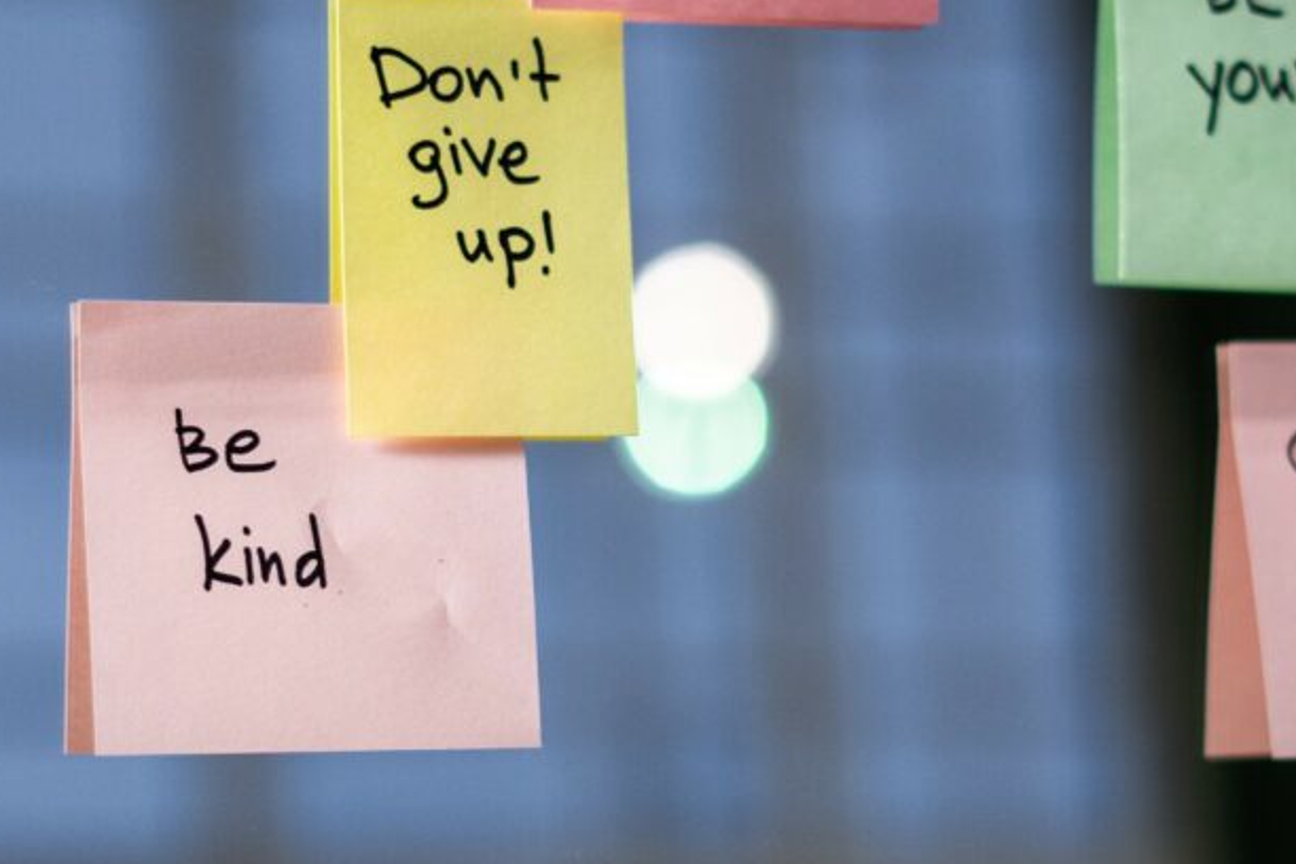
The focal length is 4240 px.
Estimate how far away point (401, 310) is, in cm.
71.1
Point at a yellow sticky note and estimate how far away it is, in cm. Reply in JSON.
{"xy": [479, 217], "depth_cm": 71.8}
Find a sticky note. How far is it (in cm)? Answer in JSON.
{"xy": [278, 551], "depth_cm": 69.9}
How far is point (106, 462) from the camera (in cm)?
69.5
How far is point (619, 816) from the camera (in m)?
0.729
